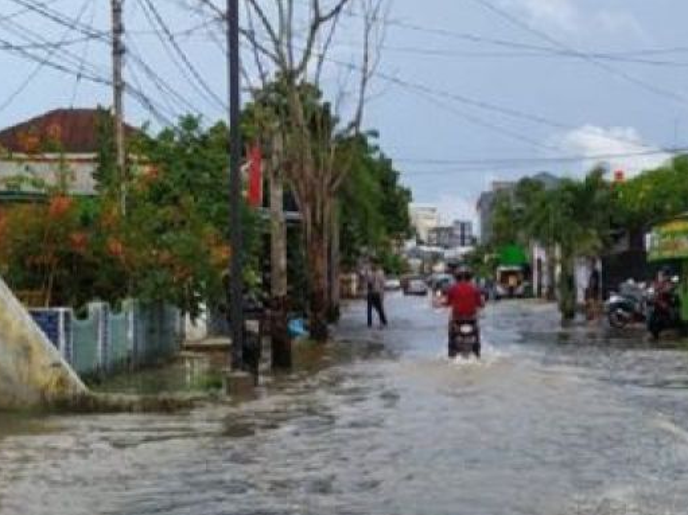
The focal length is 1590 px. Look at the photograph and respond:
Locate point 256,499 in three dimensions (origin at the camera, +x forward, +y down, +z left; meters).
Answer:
(10.80, 1.63, 0.59)

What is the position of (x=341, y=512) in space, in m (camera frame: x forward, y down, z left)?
(10.07, 1.62, 0.02)

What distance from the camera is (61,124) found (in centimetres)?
6164

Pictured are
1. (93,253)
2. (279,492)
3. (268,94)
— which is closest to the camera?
(279,492)

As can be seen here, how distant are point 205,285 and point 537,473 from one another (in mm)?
16602

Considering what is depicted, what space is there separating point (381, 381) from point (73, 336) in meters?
4.46

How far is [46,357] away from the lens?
18.1m

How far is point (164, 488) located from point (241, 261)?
13.2 meters

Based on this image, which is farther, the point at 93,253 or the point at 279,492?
the point at 93,253

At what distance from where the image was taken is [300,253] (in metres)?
48.7

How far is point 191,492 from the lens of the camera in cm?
1128

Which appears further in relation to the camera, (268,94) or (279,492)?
(268,94)

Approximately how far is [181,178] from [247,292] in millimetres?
6704

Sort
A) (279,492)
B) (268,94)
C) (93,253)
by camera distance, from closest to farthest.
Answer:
(279,492)
(93,253)
(268,94)

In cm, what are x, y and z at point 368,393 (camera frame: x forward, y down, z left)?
(2055, 175, -31)

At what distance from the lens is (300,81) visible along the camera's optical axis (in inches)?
1564

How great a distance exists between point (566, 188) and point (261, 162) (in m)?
27.2

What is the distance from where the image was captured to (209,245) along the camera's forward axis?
27853mm

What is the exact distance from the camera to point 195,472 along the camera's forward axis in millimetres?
12463

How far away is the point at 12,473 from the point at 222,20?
25.0 metres

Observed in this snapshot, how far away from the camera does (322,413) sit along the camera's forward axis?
17.7 meters

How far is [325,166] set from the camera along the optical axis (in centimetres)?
4250
